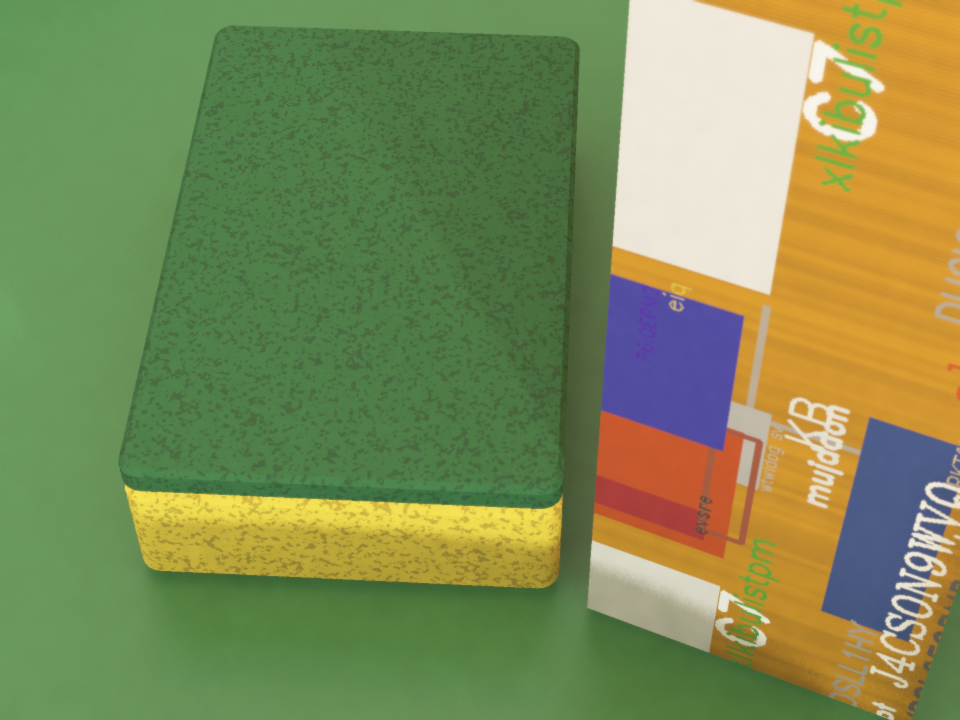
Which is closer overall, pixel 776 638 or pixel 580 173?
pixel 776 638

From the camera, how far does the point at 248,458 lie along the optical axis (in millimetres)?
306

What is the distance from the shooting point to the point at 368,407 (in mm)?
313

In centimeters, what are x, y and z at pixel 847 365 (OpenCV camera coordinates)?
(4.9, 0.1, 25.0)

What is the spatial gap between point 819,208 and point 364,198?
5.12 inches

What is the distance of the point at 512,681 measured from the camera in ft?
1.03

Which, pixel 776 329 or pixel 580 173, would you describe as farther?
pixel 580 173

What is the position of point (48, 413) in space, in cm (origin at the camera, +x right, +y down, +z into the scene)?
(-8.2, 1.0, 35.1)

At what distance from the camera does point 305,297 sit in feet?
1.08

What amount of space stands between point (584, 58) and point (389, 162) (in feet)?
0.27

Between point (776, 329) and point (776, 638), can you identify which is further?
point (776, 638)

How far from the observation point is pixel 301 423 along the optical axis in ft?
1.02

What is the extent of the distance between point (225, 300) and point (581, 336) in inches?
2.90

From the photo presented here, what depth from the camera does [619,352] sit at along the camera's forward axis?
268 mm

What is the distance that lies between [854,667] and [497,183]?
110 mm

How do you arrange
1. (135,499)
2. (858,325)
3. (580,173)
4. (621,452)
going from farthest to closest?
(580,173) > (135,499) > (621,452) > (858,325)

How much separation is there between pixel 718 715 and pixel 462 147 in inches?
4.59

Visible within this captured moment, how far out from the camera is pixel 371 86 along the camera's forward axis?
1.193 ft

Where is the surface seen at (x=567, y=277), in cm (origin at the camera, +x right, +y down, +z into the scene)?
(1.6, -1.5, 33.1)

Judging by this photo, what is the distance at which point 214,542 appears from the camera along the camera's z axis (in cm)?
31.8

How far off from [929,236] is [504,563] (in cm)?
11.6

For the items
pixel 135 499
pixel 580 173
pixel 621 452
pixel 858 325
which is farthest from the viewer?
pixel 580 173

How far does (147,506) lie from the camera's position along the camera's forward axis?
311 millimetres
